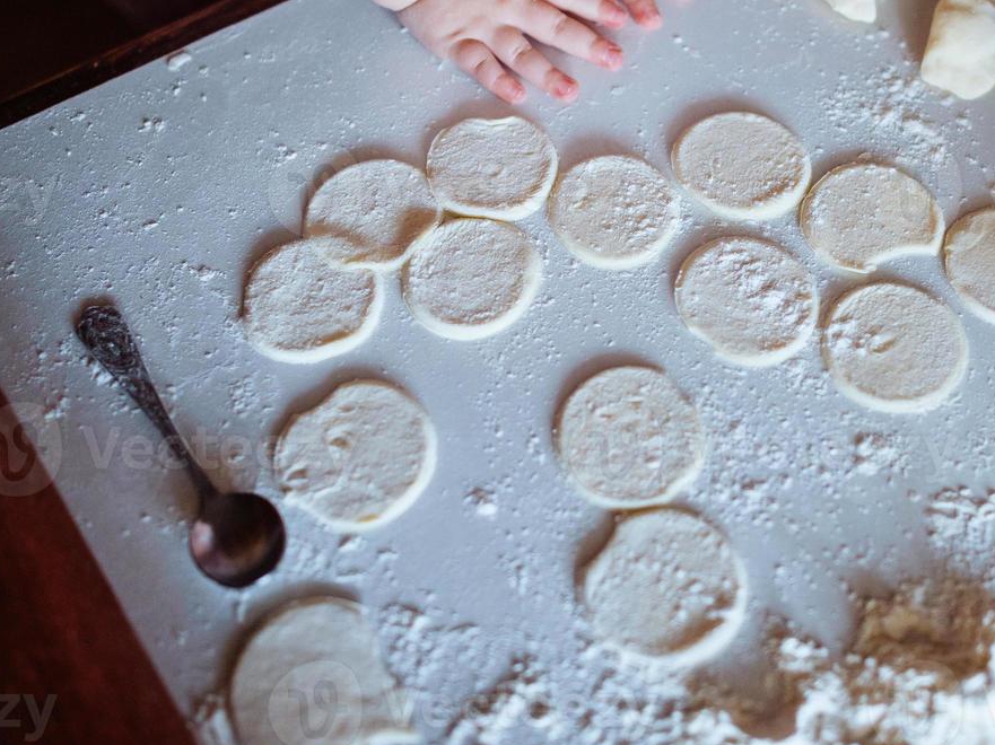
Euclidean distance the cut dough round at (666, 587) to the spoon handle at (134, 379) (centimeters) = 22.8
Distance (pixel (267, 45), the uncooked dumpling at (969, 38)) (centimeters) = 32.9
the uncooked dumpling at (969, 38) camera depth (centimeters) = 63.4
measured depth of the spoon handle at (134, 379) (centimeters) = 54.0
